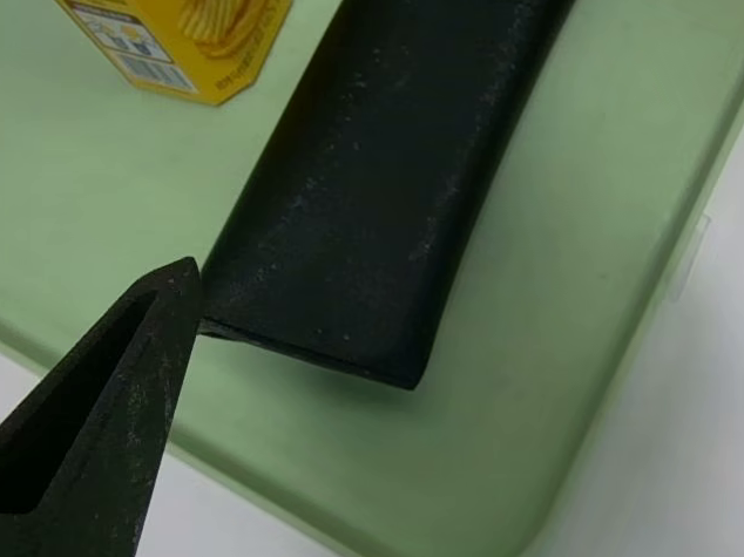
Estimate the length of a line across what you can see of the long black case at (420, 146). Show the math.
Actual span ≈ 6.7 cm
Opposite edges: (293, 93), (494, 177)
Apparent span = √((494 - 293)² + (177 - 93)²) = 218 px
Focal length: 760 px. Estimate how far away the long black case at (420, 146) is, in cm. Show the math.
Distance = focal length · actual span / apparent span = 760 · 6.7 / 218 = 23.4 cm
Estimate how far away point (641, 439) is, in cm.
21.9
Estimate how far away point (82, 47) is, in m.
0.303
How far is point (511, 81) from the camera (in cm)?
22.8
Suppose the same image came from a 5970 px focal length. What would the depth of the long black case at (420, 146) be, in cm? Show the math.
Distance = focal length · actual span / apparent span = 5970 · 6.7 / 218 = 183.5 cm
